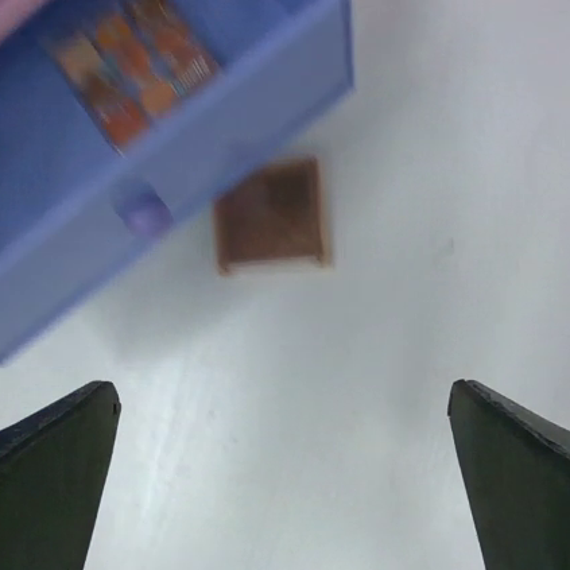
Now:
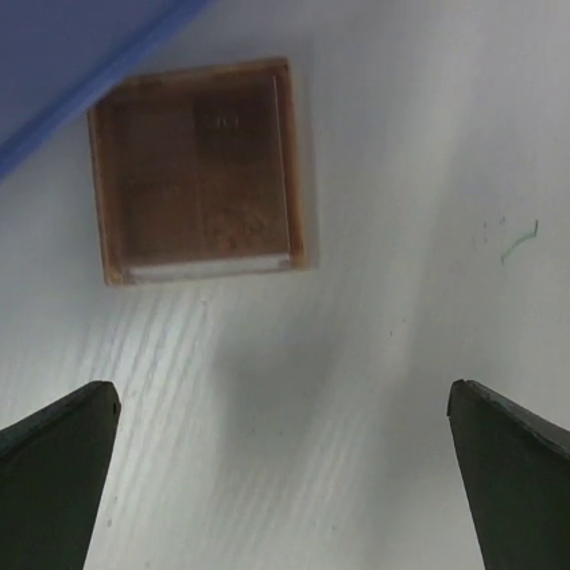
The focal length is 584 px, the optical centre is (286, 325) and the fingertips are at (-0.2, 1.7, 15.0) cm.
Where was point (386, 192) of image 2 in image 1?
[371, 225]
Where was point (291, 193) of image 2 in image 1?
[318, 226]
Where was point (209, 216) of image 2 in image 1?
[273, 238]
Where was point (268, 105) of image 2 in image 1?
[308, 182]
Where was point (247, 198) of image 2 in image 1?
[294, 229]
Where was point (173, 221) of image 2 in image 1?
[253, 240]
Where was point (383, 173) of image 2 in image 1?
[369, 215]
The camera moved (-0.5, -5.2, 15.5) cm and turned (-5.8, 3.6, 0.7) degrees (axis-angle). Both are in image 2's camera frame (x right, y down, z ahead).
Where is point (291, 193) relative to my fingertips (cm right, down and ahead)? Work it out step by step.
In image 1: (318, 226)
Lens distortion: small
Corrected for the turn = (318, 226) rotated by (5.8, -3.6, -0.7) degrees = (280, 164)
Shift in y = 164 - 193 = -29 px
Pixels from centre = 164 - 325 = -161 px
Depth = (focal length * move down - pixels from centre * move ahead) / shift = (584 * (-5.2) - (-161) * 15.5) / (-29) = (-3036.8 - (-2495.5)) / (-29) = -541.3 / (-29) = 18.7 cm
Right of the camera = (x - centre x) * depth / focal length = (291 - 286) * 18.7 / 584 = 0.2 cm
Down from the camera = (y - centre y) * depth / focal length = (193 - 325) * 18.7 / 584 = -4.2 cm
Offset = (right, down, depth) - fingertips = (0.2, -4.2, 18.7) - (-0.2, 1.7, 15.0) = (0.4, -5.9, 3.7) cm
Is that point where the fingertips would close? no
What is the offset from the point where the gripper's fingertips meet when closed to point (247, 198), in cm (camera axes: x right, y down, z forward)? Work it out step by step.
In image 1: (294, 229)
Lens distortion: small
Corrected for the turn = (294, 229) rotated by (5.8, -3.6, -0.7) degrees = (255, 167)
Shift in y = 167 - 198 = -31 px
Pixels from centre = 167 - 325 = -158 px
Depth = (focal length * move down - pixels from centre * move ahead) / shift = (584 * (-5.2) - (-158) * 15.5) / (-31) = (-3036.8 - (-2449)) / (-31) = -587.8 / (-31) = 19.0 cm
Right of the camera = (x - centre x) * depth / focal length = (247 - 286) * 19.0 / 584 = -1.3 cm
Down from the camera = (y - centre y) * depth / focal length = (198 - 325) * 19.0 / 584 = -4.1 cm
Offset = (right, down, depth) - fingertips = (-1.3, -4.1, 19.0) - (-0.2, 1.7, 15.0) = (-1.1, -5.8, 4.0) cm
Is that point where the fingertips would close? no
